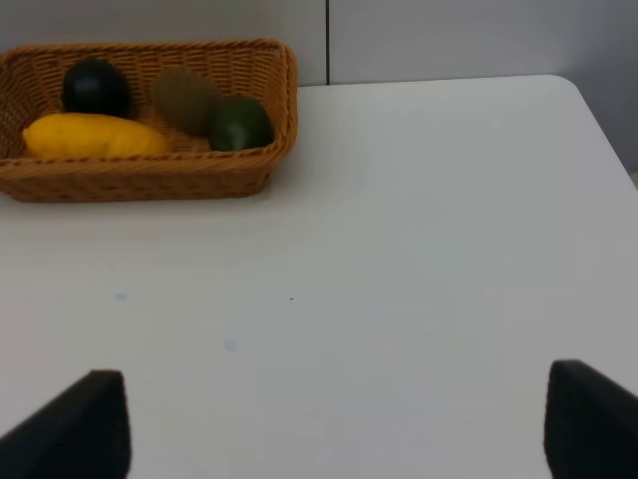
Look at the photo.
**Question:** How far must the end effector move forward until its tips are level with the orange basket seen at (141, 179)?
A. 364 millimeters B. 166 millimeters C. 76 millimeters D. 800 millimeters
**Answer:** A.

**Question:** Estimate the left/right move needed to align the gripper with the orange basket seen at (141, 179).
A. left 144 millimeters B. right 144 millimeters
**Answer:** A.

